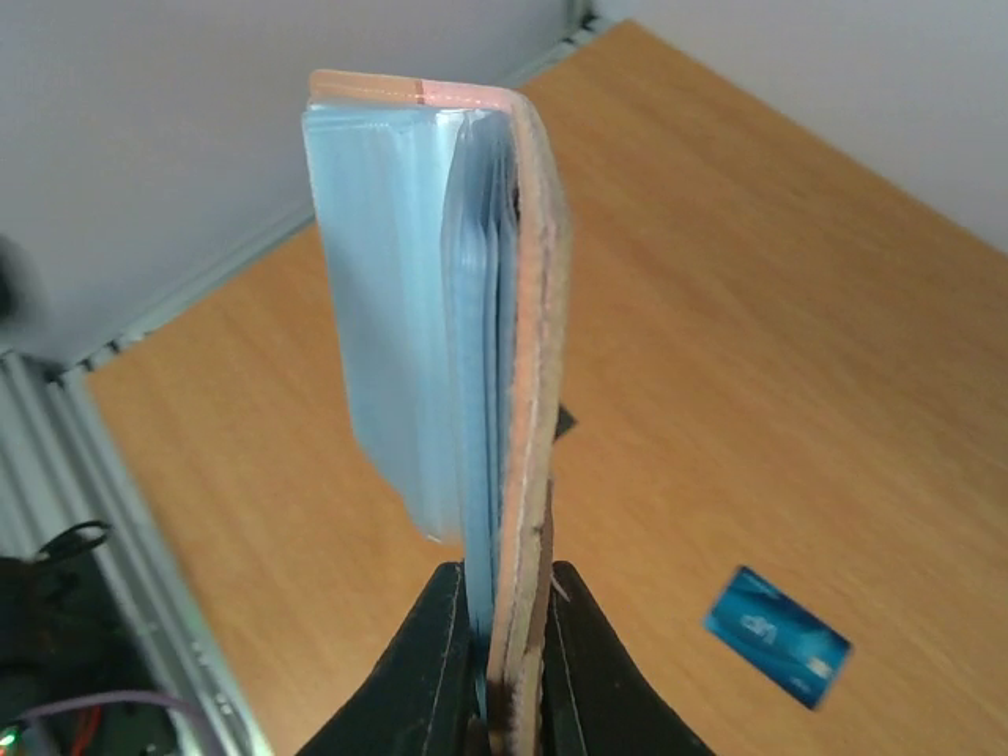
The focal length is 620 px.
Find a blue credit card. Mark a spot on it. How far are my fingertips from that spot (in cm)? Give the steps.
Where the fingertips would meet: pixel (503, 593), depth ≈ 9.5 cm
Blue credit card: pixel (778, 637), depth ≈ 42.1 cm
Forward = object depth − fingertip depth = 42.1 − 9.5 = 32.6 cm
Right of the fingertips ≈ 19.1 cm
Down from the fingertips ≈ 14.7 cm
Total distance = √(forward² + right² + down²) = √(32.6² + 19.1² + 14.7²) = 40.5 cm
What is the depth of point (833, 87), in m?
0.560
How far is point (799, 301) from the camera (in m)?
0.529
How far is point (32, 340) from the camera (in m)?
0.593
